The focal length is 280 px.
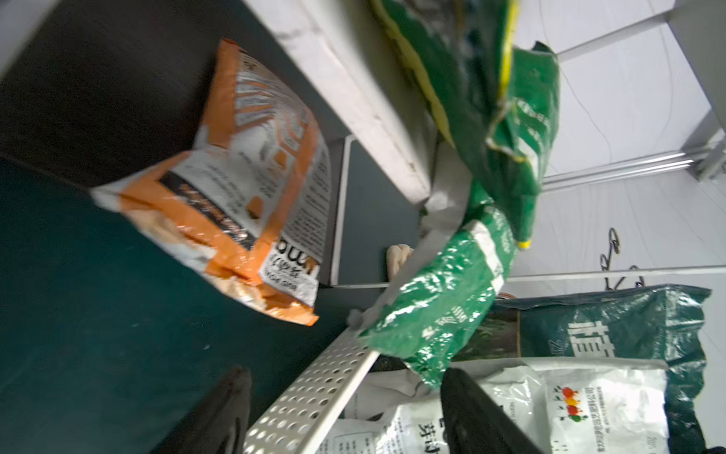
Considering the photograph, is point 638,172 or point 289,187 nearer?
point 289,187

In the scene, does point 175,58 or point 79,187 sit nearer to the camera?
point 79,187

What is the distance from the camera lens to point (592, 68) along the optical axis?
1.558 ft

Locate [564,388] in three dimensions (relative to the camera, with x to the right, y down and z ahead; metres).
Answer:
(0.149, 0.113, 0.217)

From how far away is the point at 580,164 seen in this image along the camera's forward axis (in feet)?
2.398

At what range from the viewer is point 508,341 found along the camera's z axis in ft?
1.006

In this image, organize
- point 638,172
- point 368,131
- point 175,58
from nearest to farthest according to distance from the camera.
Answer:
point 368,131
point 175,58
point 638,172

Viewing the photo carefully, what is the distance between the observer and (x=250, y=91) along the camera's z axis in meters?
0.193

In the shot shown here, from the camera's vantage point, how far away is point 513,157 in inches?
2.98

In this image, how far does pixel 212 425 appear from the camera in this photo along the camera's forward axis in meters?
0.068

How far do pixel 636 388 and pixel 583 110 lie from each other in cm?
52.7

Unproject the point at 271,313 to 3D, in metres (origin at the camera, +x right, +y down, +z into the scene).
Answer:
(-0.059, 0.052, 0.174)

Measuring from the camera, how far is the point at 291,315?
17.9cm

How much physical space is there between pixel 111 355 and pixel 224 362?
73mm

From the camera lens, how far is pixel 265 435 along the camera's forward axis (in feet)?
0.624

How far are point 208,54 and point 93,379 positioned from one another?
0.756 ft

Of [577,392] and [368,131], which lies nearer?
[368,131]

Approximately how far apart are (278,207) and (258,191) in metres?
0.018

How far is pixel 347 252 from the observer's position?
1.230 feet

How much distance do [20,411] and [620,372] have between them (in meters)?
0.345

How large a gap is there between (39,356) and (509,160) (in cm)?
21.7

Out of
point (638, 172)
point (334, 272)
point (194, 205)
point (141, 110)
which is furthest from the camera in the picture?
point (638, 172)

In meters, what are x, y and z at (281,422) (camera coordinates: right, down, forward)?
(-0.060, 0.133, 0.198)
